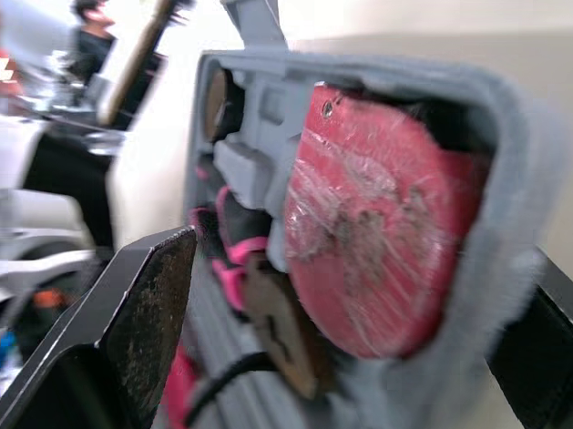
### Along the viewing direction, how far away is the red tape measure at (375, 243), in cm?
7.9 cm

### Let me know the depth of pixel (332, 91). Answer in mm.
97 mm

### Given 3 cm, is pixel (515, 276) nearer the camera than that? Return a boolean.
false

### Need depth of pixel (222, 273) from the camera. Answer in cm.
15.9 cm

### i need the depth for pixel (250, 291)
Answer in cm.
13.7 cm

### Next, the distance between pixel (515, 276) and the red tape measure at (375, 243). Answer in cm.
2.7 cm

